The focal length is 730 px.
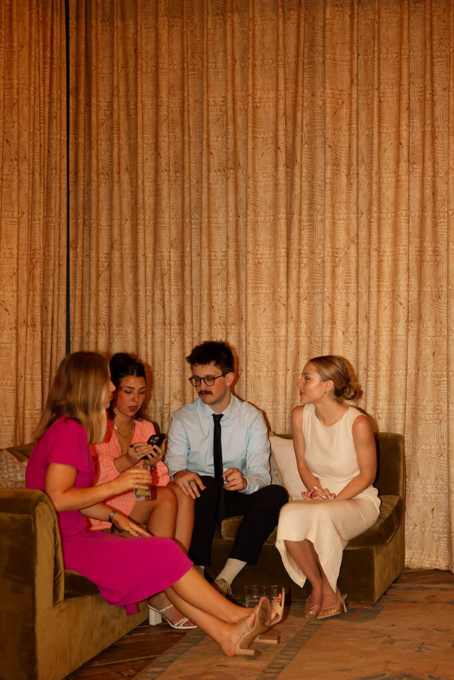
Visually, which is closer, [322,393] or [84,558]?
[84,558]

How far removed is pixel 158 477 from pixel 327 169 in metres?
2.02

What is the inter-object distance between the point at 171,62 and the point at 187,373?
1.92m

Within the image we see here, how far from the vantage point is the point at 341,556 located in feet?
10.7

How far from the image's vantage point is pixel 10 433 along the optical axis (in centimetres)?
417

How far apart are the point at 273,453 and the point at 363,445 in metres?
0.62

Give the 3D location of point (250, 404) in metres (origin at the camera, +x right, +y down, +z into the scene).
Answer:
(0.14, 0.37, 4.18)

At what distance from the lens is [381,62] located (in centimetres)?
420

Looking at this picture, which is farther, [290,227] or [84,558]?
[290,227]

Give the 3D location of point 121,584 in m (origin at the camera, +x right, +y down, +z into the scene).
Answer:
(-0.38, 0.88, 2.63)

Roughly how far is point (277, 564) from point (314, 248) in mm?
1868

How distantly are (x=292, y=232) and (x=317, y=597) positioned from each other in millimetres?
2086

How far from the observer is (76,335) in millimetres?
4664

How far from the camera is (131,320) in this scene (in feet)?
15.1

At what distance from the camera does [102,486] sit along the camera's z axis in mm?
2629

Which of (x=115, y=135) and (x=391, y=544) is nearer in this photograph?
(x=391, y=544)

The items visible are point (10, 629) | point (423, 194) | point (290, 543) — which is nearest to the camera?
point (10, 629)

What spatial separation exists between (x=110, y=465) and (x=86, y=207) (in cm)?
197

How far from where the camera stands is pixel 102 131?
4609mm

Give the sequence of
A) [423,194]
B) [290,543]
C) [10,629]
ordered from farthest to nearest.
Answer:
[423,194] → [290,543] → [10,629]

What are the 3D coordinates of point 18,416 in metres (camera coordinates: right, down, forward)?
(-1.22, 0.45, 4.27)

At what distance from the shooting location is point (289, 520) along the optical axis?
10.5 feet

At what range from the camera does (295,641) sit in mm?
2914
